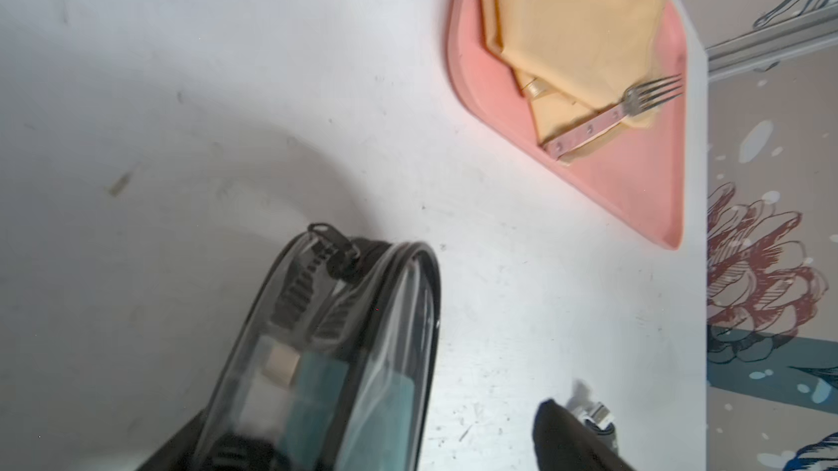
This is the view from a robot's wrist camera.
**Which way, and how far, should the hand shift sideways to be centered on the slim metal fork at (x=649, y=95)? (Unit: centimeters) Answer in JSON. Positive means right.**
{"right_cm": 25.9}

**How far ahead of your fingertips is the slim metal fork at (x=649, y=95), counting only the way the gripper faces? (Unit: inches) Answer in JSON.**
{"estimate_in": 11.1}

